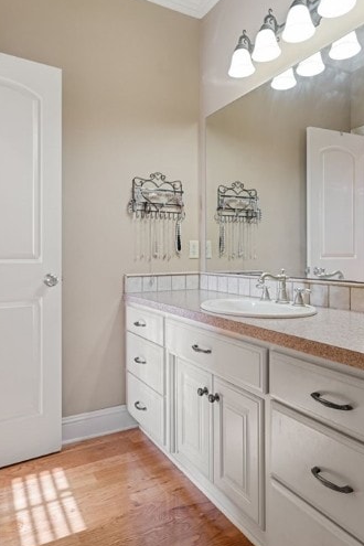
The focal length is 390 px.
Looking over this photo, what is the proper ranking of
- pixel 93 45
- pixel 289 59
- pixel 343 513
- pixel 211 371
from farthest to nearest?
pixel 93 45, pixel 289 59, pixel 211 371, pixel 343 513

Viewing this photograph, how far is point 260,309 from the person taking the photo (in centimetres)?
184

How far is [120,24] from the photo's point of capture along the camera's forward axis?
2.30 meters

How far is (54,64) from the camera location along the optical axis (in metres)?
2.13

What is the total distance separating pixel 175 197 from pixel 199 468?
156cm

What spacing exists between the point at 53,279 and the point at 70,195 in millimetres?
496

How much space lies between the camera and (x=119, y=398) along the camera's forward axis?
239cm

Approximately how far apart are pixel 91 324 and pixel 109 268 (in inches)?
13.8

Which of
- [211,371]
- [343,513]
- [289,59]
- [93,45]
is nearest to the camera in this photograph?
[343,513]

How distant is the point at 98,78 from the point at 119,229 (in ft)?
2.97

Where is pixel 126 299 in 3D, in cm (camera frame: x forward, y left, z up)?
(235, 34, -16)

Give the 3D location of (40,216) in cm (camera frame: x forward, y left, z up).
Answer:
(201, 75, 30)

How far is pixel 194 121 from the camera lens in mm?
2591

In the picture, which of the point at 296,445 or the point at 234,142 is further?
the point at 234,142

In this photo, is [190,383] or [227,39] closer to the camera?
[190,383]

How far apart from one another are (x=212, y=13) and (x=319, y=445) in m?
2.54

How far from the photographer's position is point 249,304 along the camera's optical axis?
1.92 meters

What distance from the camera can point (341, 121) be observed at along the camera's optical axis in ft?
5.63

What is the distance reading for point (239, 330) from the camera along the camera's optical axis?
4.56 ft

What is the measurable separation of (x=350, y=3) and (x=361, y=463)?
1.65 m

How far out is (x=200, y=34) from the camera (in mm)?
2562

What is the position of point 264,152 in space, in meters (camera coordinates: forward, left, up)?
(2.19, -0.47, 0.69)

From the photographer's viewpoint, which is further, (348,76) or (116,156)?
(116,156)
